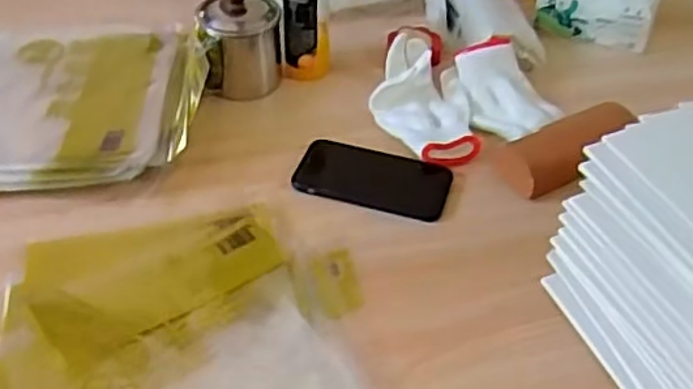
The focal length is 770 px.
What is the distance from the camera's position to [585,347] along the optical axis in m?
0.618

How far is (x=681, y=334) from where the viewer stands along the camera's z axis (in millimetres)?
521

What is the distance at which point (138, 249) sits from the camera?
2.194ft

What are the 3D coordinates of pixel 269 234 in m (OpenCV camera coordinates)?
(-0.069, 0.036, 0.694)

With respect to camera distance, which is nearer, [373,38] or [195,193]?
[195,193]

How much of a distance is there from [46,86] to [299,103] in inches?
10.39

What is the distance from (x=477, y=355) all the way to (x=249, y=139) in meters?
0.334

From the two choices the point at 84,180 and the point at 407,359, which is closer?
the point at 407,359

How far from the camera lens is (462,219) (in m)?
0.721

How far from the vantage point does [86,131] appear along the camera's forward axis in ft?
2.485

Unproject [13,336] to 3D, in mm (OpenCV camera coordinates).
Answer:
(-258, 110, 605)

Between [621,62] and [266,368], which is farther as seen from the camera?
[621,62]

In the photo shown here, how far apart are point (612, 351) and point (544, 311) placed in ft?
0.224

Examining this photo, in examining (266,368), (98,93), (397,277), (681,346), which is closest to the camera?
(681,346)

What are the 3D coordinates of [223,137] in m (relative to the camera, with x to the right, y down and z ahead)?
(-0.128, -0.059, 0.803)

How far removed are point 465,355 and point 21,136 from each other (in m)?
0.470

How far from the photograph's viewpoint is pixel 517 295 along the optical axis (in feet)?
2.156

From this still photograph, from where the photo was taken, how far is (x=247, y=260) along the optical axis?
2.205 ft

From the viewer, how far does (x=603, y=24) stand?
90.6cm

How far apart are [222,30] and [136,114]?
0.420 feet

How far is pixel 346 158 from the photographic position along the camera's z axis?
30.26 inches

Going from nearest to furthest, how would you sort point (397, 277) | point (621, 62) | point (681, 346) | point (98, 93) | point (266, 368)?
point (681, 346) < point (266, 368) < point (397, 277) < point (98, 93) < point (621, 62)

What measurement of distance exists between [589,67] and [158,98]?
1.656 feet
